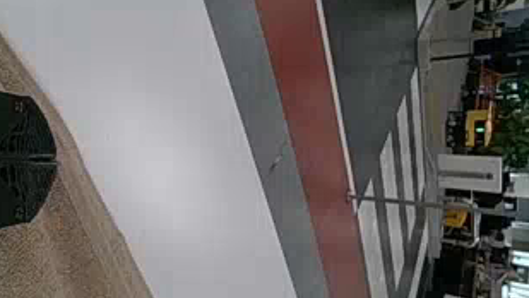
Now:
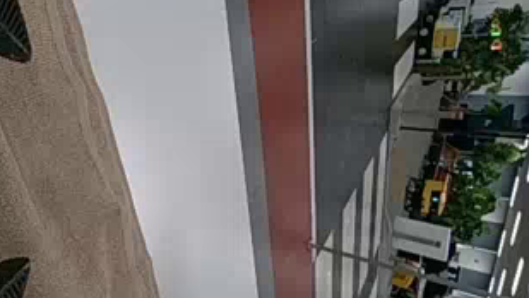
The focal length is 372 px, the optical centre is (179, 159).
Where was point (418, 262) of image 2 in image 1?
[469, 198]
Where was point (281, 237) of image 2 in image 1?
[317, 193]
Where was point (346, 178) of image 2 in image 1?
[379, 123]
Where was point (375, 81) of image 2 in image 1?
[396, 14]
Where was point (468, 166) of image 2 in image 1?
[512, 89]
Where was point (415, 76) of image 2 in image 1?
[440, 0]
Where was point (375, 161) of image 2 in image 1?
[408, 101]
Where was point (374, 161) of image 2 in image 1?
[406, 101]
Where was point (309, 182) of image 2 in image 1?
[338, 132]
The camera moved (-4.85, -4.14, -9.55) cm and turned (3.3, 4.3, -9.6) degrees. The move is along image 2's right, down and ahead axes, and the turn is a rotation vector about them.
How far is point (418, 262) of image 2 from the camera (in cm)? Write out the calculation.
Same point in image 1: (469, 198)
Lens distortion: small
With the camera's turn undone = (469, 198) rotated by (-3.3, -4.3, 9.6) degrees = (418, 261)
Disparity in y = 261 - 262 = -1 px, too small to triangulate
Depth by eye ≈ 759.5 cm
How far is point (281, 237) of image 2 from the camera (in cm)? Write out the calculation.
Same point in image 1: (317, 193)
Lens distortion: small
With the camera's turn undone = (317, 193) rotated by (-3.3, -4.3, 9.6) degrees = (278, 234)
Disparity in x = 278 - 281 = -3 px, too small to triangulate
Depth by eye ≈ 295.3 cm
